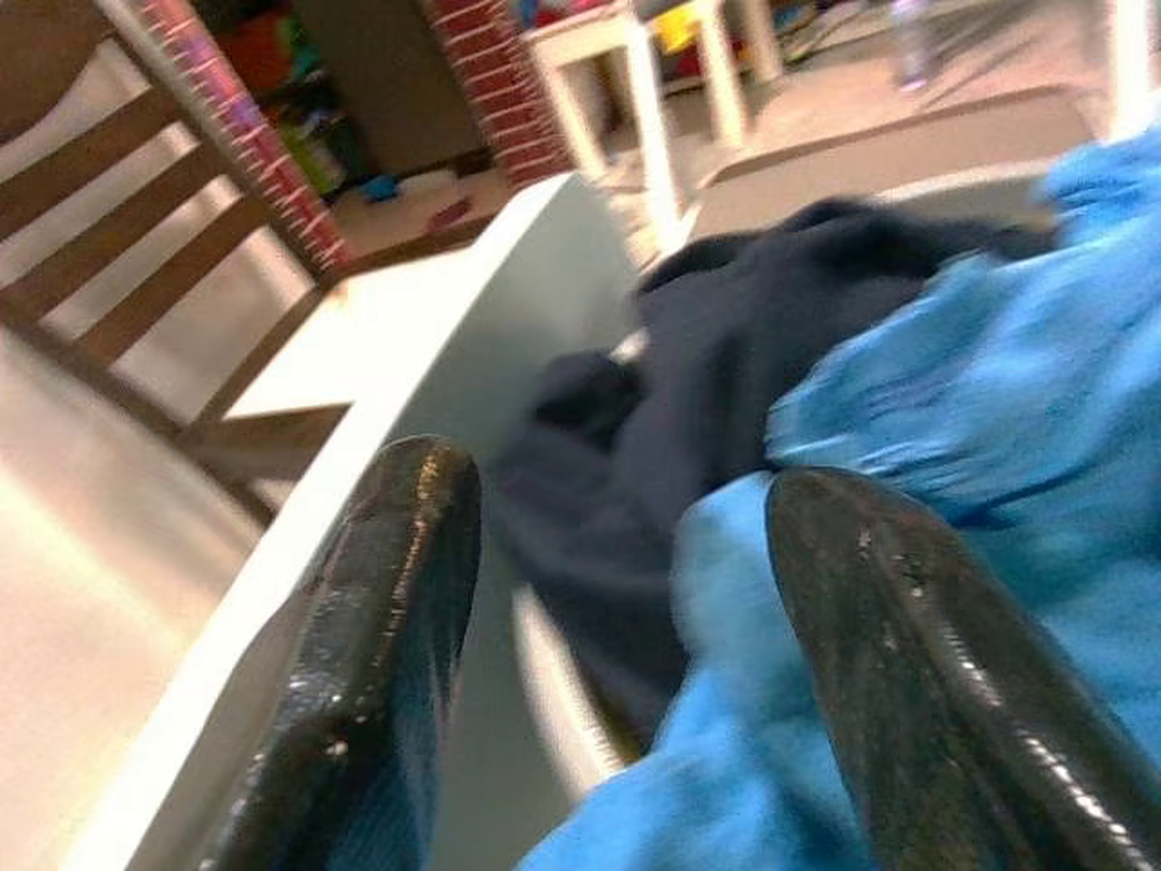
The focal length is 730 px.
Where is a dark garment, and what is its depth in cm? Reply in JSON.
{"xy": [699, 409], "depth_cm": 16.6}
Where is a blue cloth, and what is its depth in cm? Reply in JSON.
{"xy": [1002, 400], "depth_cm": 12.6}
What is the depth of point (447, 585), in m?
0.08
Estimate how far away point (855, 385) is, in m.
0.16
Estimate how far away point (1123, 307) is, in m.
0.12
